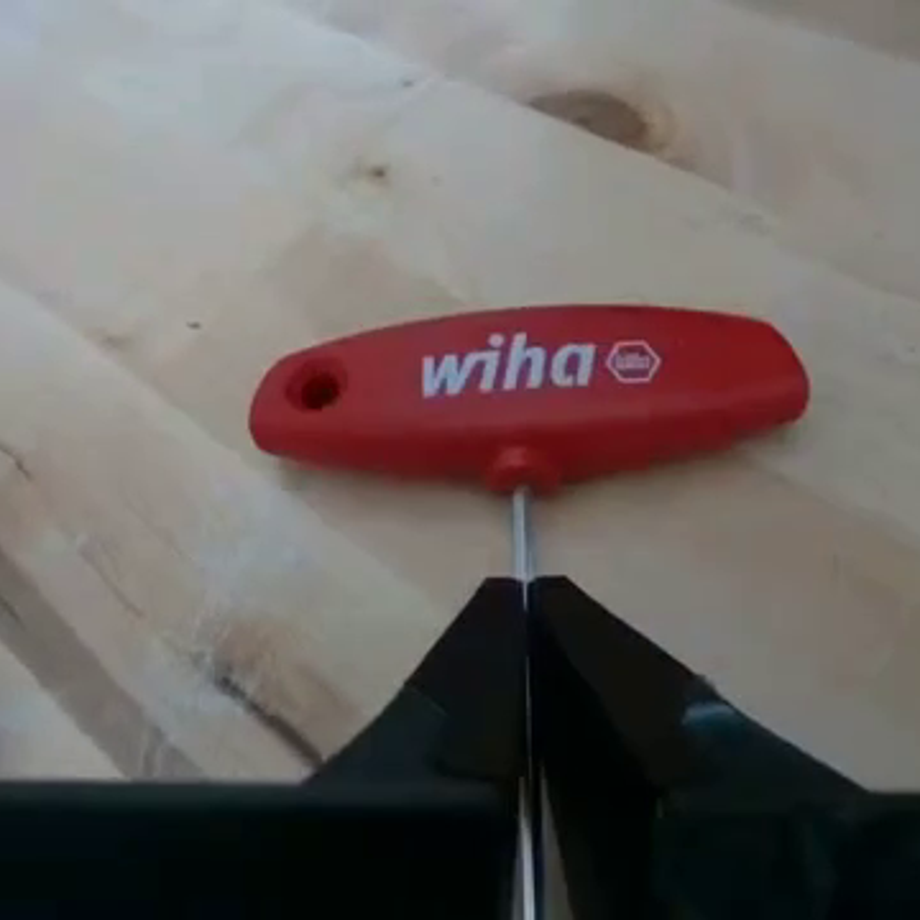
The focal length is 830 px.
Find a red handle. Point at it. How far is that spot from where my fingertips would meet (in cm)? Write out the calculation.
Where the fingertips would meet: pixel (528, 604), depth ≈ 10.9 cm
Red handle: pixel (537, 397), depth ≈ 9.6 cm
Ahead = object depth - fingertip depth = 9.6 - 10.9 = -1.3 cm
Right of the fingertips ≈ 0.0 cm
Down from the fingertips ≈ -2.6 cm
Total distance = √(ahead² + right² + down²) = √((-1.3)² + 0.0² + (-2.6)²) = 2.9 cm
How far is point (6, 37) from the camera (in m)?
0.148
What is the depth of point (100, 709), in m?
0.095
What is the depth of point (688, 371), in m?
0.095
